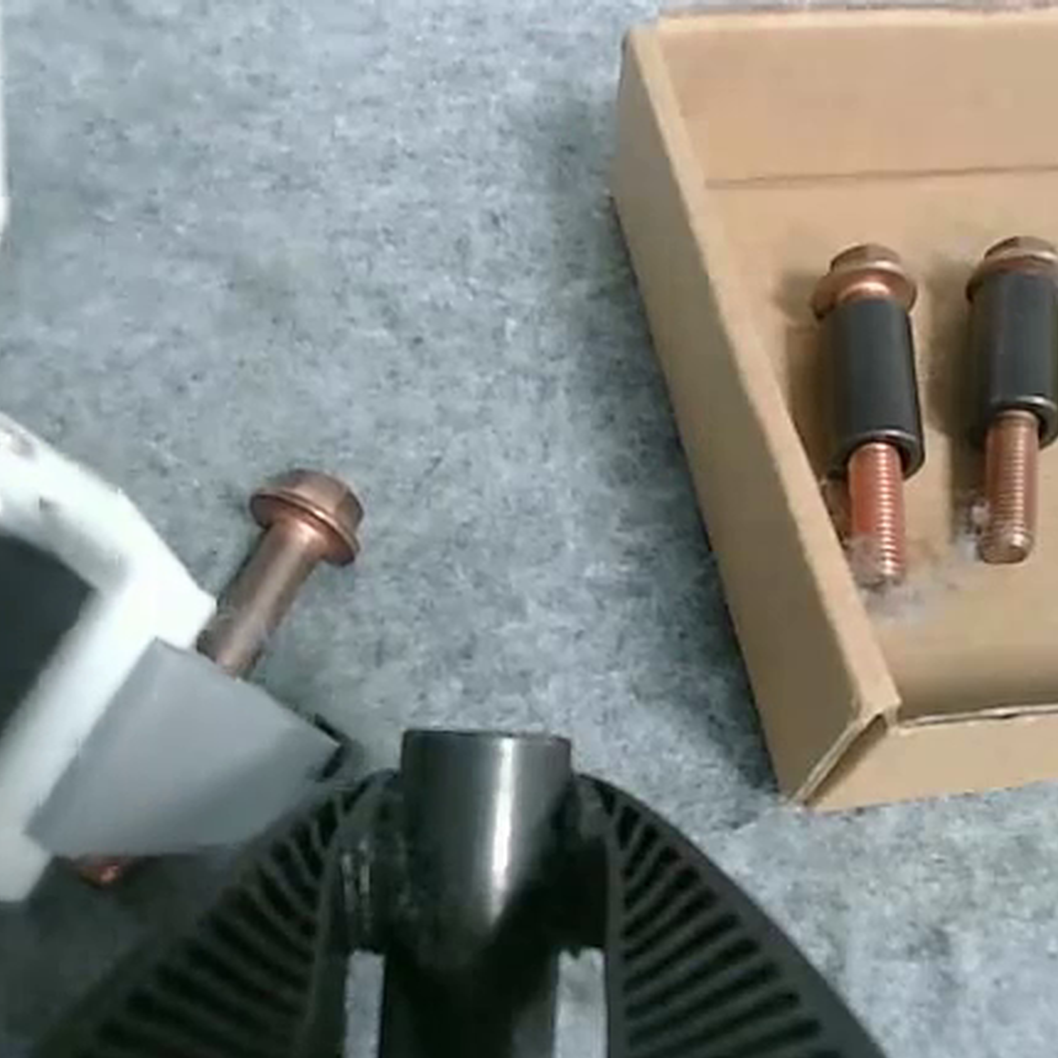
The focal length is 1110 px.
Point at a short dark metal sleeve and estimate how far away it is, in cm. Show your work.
Location: (869, 355)
Edges: (829, 390), (915, 384)
Size in the image = √((915 − 829)² + (390 − 384)²) = 86 px
Physical size ≈ 1.6 cm
Distance from the camera = focal length × physical size / size in the image = 1110 × 1.6 / 86 = 20.7 cm
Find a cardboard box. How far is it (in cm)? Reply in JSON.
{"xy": [788, 136], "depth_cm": 24.7}
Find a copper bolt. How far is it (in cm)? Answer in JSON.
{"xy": [306, 510], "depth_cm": 18.7}
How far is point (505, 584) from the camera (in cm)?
19.7
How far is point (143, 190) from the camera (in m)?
0.237
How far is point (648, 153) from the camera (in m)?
0.216
